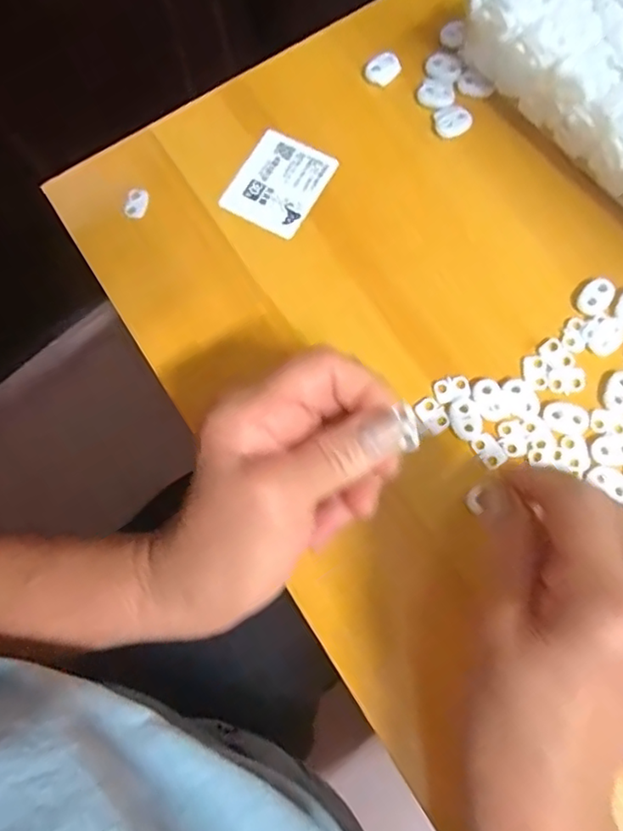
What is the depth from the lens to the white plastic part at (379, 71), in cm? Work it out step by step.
Opposite edges: (368, 82), (396, 55)
Physical span across the line of sight ≈ 2.4 cm
Span in pixels = sqrt((396 - 368)^2 + (82 - 55)^2) = 39 px
Focal length ≈ 620 px
Distance = focal length * physical span / span in pixels = 620 * 2.4 / 39 = 38.2 cm
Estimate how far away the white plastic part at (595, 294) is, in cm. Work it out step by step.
Opposite edges: (606, 278), (583, 314)
Physical span across the line of sight ≈ 2.3 cm
Span in pixels = sqrt((606 - 583)^2 + (314 - 278)^2) = 43 px
Distance = focal length * physical span / span in pixels = 620 * 2.3 / 43 = 33.2 cm
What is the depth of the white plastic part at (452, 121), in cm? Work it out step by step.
Opposite edges: (432, 121), (473, 121)
Physical span across the line of sight ≈ 2.4 cm
Span in pixels = 473 - 432 = 41 px
Distance = focal length * physical span / span in pixels = 620 * 2.4 / 41 = 36.3 cm
